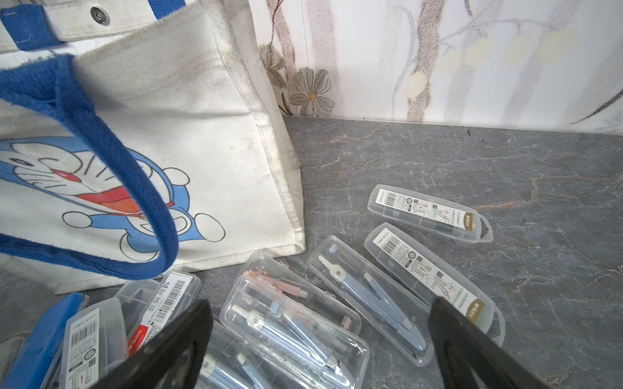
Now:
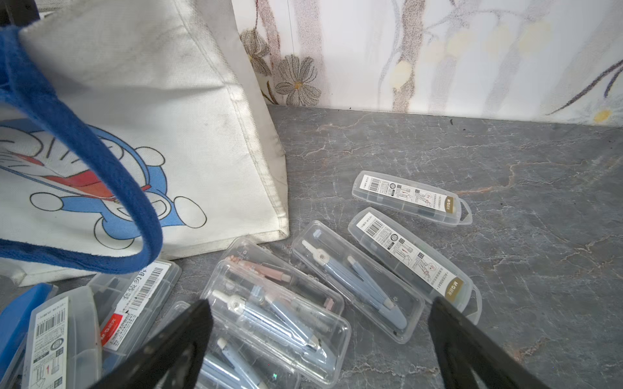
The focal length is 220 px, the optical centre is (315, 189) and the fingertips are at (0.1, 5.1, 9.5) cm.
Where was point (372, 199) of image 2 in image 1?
[388, 214]
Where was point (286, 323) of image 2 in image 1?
[304, 341]
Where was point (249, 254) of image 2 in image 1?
[266, 269]
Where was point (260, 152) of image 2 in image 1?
[281, 173]
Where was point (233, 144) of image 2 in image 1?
[256, 165]
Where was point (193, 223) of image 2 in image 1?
[212, 237]
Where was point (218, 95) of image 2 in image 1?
[244, 120]
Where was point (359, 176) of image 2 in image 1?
[375, 190]
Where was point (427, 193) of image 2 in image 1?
[445, 208]
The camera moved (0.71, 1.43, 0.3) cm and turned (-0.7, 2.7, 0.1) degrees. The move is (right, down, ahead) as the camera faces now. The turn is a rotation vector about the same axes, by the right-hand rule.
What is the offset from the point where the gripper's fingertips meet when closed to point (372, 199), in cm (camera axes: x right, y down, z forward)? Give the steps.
In image 1: (388, 214)
Lens distortion: small, but non-square pixels can throw off triangulation
Estimated depth ≈ 28.7 cm
Right of the camera = (x - centre x) * depth / focal length = (372 - 315) * 28.7 / 220 = 7.4 cm
Down from the camera = (y - centre y) * depth / focal length = (199 - 189) * 28.7 / 220 = 1.3 cm
From the fingertips = (right, down, depth) - fingertips = (7.4, 1.3, 28.7) - (0.1, 5.1, 9.5) = (7.3, -3.8, 19.2) cm
Between the fingers? no
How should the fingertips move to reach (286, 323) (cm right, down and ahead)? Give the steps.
In image 1: (304, 341)
Lens distortion: small, but non-square pixels can throw off triangulation
Estimated depth ≈ 19.9 cm
Right of the camera ≈ -2.7 cm
Down from the camera ≈ 11.4 cm
From the fingertips = (right, down, depth) - fingertips = (-2.7, 11.4, 19.9) - (0.1, 5.1, 9.5) = (-2.8, 6.3, 10.4) cm
Between the fingers? no
